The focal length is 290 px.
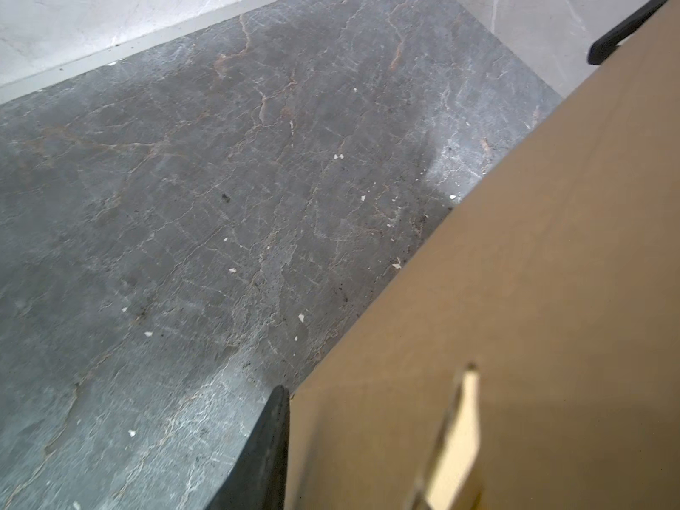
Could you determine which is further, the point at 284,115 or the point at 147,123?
the point at 284,115

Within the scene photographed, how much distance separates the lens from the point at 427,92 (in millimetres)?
412

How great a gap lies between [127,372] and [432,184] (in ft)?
1.12

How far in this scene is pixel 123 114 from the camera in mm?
242

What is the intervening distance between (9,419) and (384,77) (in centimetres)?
47.1

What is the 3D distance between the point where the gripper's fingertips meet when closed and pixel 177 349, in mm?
155

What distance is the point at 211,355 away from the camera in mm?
210

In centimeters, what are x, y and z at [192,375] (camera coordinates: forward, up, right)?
(20.2, -8.1, -10.7)

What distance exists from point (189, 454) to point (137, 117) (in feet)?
0.87

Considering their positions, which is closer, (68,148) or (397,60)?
(68,148)

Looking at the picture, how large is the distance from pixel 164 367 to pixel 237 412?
0.06 metres

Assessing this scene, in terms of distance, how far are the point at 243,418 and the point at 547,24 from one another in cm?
75.2

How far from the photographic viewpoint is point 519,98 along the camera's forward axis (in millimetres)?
495

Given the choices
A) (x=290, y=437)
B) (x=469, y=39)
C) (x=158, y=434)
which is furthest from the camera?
(x=469, y=39)

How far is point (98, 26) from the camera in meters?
0.25

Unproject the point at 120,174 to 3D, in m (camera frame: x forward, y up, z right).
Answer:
(0.225, 0.063, -0.186)

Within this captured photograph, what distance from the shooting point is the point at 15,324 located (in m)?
0.17

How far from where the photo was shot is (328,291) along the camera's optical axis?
0.26 m

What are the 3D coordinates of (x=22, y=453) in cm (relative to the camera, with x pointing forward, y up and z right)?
(15.9, -10.9, -18.7)

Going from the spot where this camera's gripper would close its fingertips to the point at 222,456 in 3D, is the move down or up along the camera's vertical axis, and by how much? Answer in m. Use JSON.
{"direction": "down", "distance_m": 0.081}

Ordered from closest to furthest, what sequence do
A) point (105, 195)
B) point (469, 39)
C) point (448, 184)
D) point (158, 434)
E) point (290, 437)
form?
point (290, 437)
point (158, 434)
point (105, 195)
point (448, 184)
point (469, 39)

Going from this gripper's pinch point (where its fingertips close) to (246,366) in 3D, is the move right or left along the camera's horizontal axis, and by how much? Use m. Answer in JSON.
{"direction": "left", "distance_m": 0.064}

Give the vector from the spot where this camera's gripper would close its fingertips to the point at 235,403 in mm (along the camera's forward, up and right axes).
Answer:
(111, -54, -68)

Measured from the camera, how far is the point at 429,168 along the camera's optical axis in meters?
0.36

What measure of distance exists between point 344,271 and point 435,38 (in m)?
0.43

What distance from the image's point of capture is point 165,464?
18.2cm

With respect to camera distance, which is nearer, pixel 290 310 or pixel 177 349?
pixel 177 349
